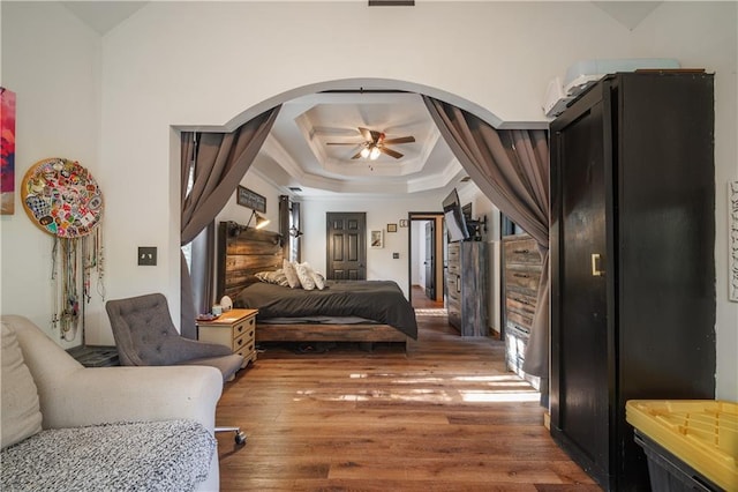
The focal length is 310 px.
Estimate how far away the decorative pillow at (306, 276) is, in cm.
403.9
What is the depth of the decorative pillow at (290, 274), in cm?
410.9
